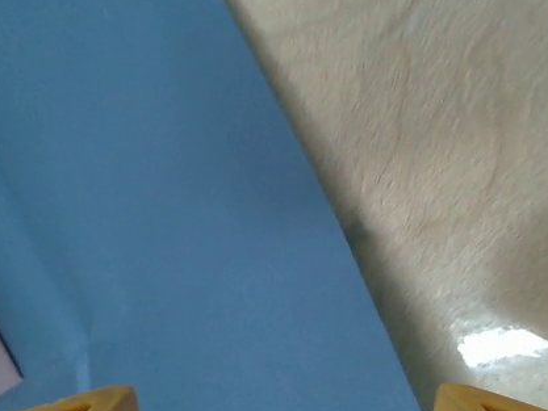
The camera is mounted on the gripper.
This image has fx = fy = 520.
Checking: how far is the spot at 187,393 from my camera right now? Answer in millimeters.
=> 176 millimeters.
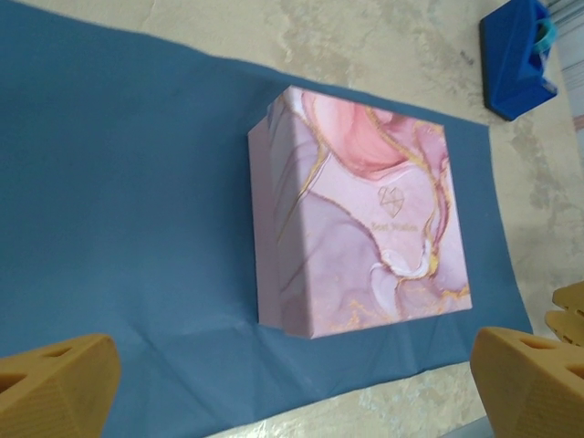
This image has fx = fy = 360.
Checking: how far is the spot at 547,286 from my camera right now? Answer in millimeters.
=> 477 millimeters.
